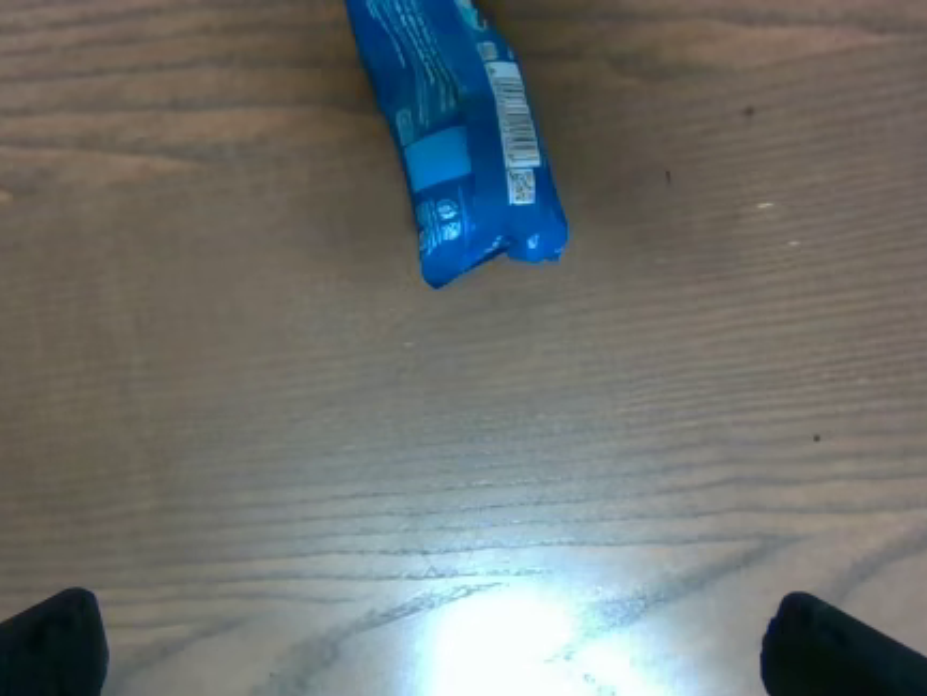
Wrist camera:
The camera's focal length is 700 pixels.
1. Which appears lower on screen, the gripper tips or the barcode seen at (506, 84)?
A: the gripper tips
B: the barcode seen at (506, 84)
A
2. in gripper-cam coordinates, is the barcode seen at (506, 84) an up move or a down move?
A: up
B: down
A
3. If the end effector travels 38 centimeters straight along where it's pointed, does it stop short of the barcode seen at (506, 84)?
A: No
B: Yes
A
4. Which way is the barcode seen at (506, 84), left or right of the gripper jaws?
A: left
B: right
B
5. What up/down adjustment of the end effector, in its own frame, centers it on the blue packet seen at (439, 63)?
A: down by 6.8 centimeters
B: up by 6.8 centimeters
B
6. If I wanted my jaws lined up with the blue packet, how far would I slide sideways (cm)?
right by 0.4 centimeters
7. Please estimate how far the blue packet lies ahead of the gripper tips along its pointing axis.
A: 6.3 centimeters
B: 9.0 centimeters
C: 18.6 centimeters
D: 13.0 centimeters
C
